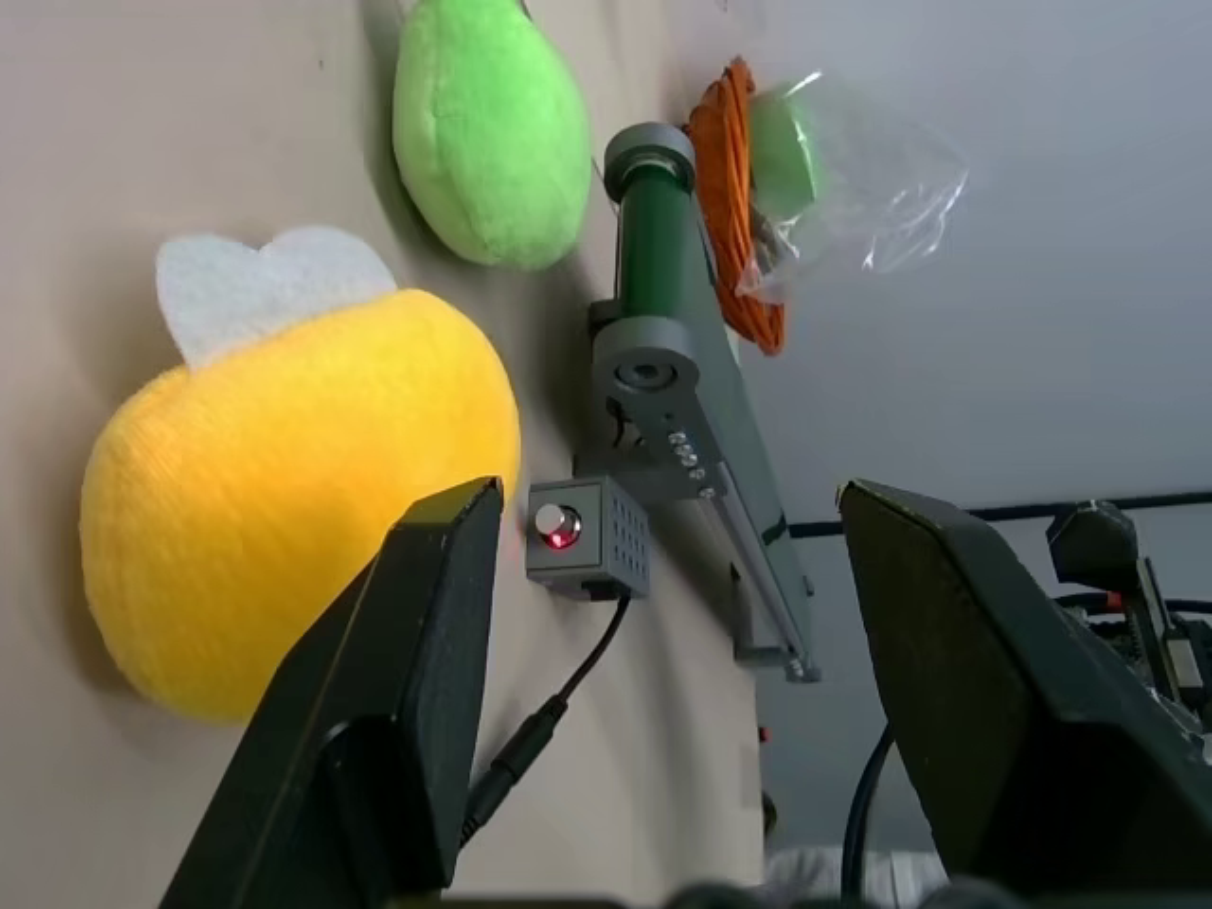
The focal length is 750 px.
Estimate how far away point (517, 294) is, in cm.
29.3
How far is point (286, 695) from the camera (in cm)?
6.4
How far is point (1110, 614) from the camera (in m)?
0.30
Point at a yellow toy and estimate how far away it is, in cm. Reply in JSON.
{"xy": [283, 491], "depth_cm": 11.0}
